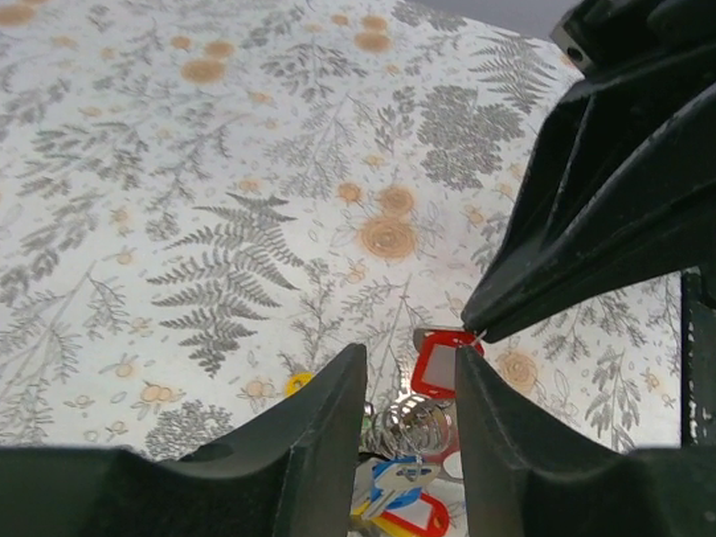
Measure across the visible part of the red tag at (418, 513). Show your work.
Real span ≈ 2.1 cm
Edges: (410, 530), (428, 495)
Span in the image = sqrt((428 - 410)^2 + (530 - 495)^2) = 39 px
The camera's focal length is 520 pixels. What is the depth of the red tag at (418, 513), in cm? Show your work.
Distance from the camera = focal length * real span / span in the image = 520 * 2.1 / 39 = 28.0 cm
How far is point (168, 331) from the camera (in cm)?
33.0
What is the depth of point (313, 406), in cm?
9.6
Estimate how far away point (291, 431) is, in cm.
8.4
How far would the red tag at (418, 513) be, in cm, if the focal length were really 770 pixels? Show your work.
Distance from the camera = focal length * real span / span in the image = 770 * 2.1 / 39 = 41.5 cm
